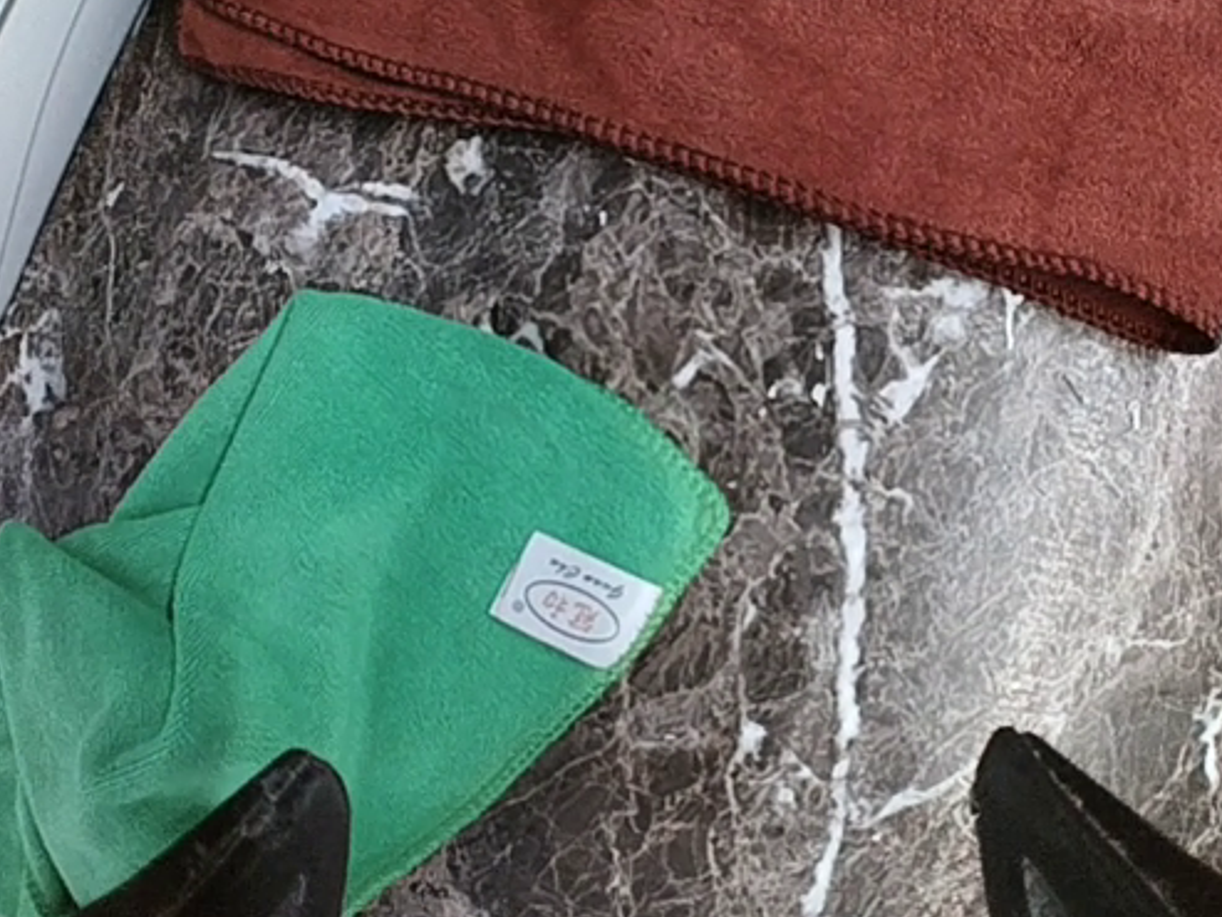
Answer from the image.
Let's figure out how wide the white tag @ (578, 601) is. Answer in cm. 3.5cm
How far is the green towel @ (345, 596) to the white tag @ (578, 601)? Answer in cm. 5.9cm
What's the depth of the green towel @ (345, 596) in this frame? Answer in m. 0.198m
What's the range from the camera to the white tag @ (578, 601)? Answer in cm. 20.0cm
